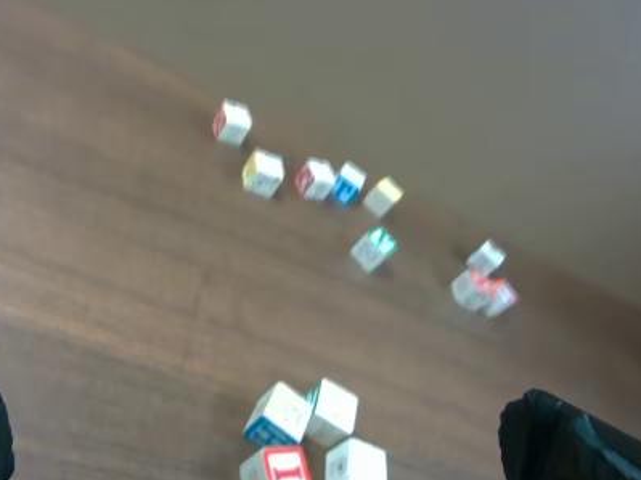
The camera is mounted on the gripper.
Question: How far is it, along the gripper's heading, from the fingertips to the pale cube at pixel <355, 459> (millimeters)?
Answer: 164 mm

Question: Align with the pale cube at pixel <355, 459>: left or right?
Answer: right

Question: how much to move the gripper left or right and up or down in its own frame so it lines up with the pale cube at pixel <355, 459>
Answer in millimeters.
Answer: right 57 mm / down 203 mm

